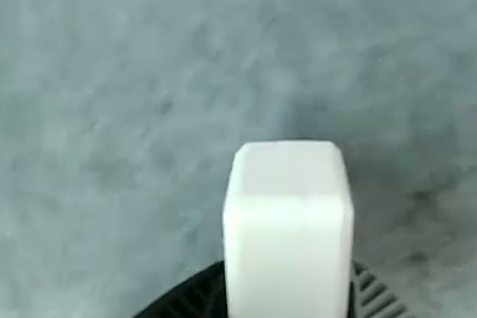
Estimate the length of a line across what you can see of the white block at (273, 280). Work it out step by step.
Actual size ≈ 2.2 cm
Opposite edges: (226, 280), (348, 280)
Size in pixels = 348 - 226 = 122 px
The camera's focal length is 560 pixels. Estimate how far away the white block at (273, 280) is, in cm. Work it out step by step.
Distance from the camera = focal length × actual size / size in pixels = 560 × 2.2 / 122 = 10.1 cm
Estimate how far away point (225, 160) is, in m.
0.119
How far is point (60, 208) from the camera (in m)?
0.130
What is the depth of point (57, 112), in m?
0.120
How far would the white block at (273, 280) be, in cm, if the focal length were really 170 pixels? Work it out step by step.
Distance from the camera = focal length × actual size / size in pixels = 170 × 2.2 / 122 = 3.1 cm
